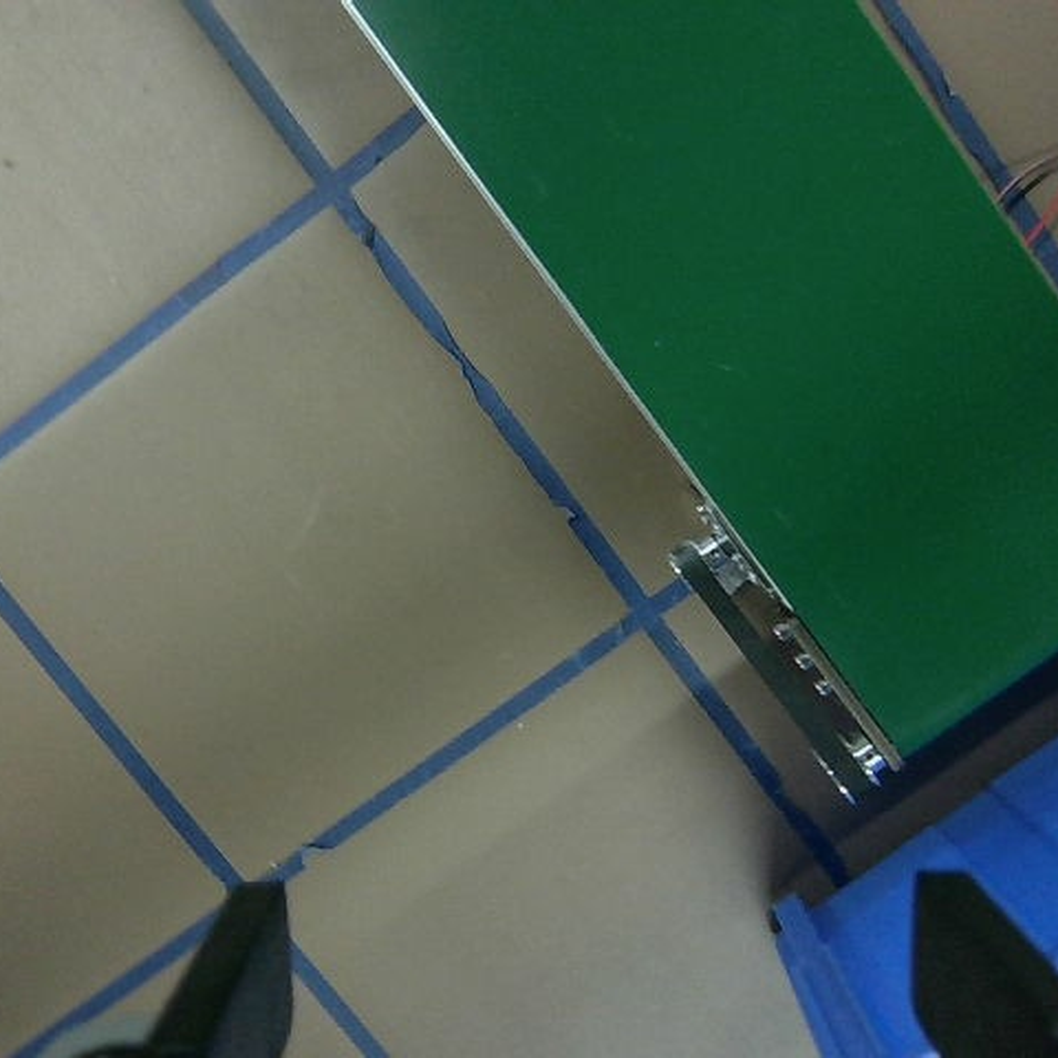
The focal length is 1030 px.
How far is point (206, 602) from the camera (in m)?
0.48
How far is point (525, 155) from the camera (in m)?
0.38
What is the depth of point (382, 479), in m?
0.47
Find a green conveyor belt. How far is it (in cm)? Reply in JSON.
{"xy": [741, 192], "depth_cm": 38.3}
